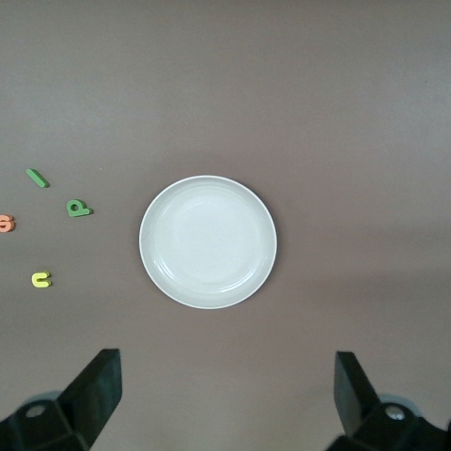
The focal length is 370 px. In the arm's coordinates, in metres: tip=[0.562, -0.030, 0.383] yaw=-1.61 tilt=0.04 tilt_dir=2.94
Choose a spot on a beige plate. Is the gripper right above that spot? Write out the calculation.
Beige plate: at (209, 241)
Spot straight below the gripper: (247, 226)
Offset right in the picture ≈ -0.057 m
Offset up in the picture ≈ -0.022 m
Picture right, in the arm's axes = (cos(yaw), sin(yaw)) = (cos(-1.61), sin(-1.61)) = (-0.039, -0.999)
Picture up, in the arm's axes = (-sin(yaw), cos(yaw)) = (0.999, -0.039)
Move = offset right × picture right + offset up × picture up = -0.057 × (-0.039, -0.999) + (-0.022) × (0.999, -0.039) = (-0.020, 0.058) m
New position = tip + move = (0.562, -0.030) + (-0.020, 0.058) = (0.542, 0.028) m
Length of the move = √((-0.020)² + 0.058²) = 0.061 m
Lined up (within 0.02 m)? 0.061 ≥ 0.02, so no
